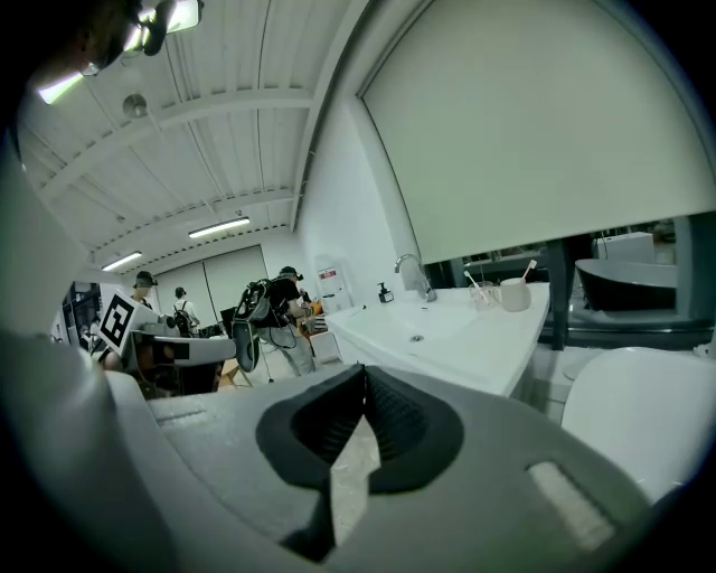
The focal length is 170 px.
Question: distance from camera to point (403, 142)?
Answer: 93.9 cm

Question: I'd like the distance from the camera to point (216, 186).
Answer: 195.3 cm

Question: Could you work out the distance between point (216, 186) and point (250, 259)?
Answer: 239.6 cm

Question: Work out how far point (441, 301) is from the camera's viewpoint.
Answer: 78.5 cm

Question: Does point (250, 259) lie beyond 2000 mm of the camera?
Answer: yes

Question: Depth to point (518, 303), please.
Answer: 42.6 cm

